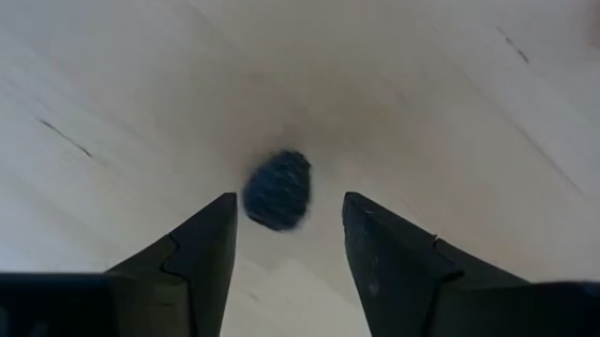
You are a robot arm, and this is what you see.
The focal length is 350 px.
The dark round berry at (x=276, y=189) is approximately 2.5 cm in width.
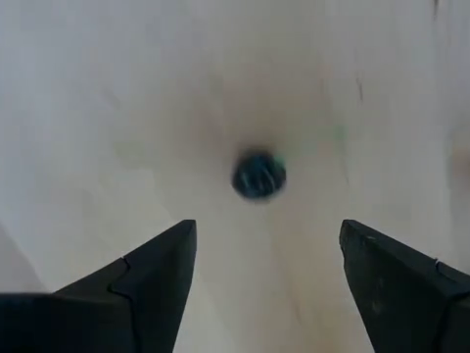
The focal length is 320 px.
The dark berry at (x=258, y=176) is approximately 2.8 cm in width.
